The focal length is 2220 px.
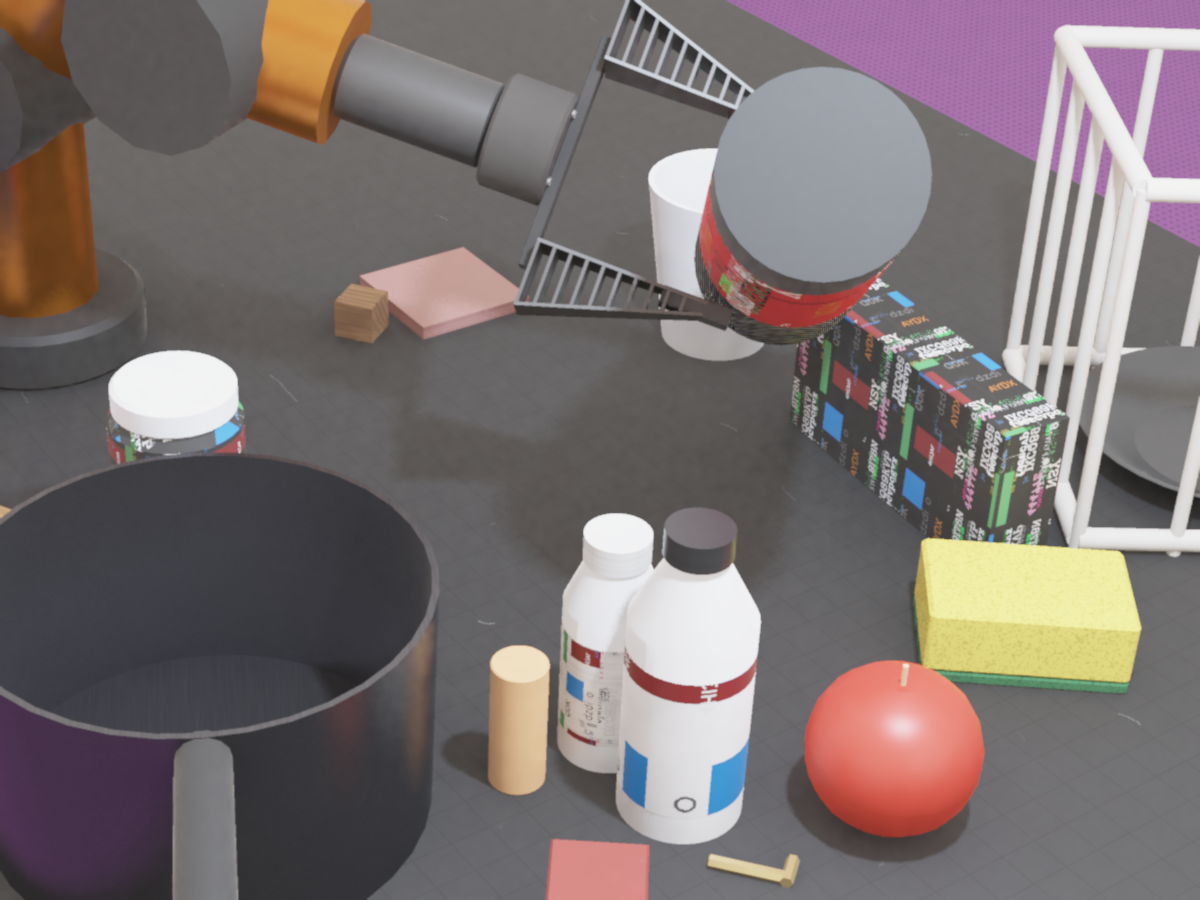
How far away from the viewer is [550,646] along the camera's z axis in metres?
1.079

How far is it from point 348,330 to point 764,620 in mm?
352

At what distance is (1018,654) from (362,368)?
17.24 inches

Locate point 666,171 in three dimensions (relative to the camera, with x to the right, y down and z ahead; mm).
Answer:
(39, -165, 1313)

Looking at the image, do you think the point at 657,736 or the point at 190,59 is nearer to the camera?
the point at 657,736

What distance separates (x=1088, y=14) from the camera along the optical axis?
11.567ft

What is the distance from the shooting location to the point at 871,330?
46.19 inches

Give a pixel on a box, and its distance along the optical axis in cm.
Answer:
(931, 423), 114.3 cm

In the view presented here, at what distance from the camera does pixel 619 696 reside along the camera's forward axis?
979 millimetres

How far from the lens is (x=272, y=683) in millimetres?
1040

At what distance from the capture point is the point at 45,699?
1.011 m

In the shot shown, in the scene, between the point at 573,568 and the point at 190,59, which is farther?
the point at 573,568

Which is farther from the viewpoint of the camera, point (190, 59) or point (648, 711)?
point (190, 59)

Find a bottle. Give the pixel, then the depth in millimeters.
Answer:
(809,202), 896 millimeters

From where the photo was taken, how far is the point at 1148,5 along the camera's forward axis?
3570 mm

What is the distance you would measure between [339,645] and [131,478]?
0.413 ft

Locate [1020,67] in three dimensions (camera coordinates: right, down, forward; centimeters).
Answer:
(63.1, -57.4, 332.9)

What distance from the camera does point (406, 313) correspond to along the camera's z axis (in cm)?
133.5

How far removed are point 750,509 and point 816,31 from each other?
2.342 meters
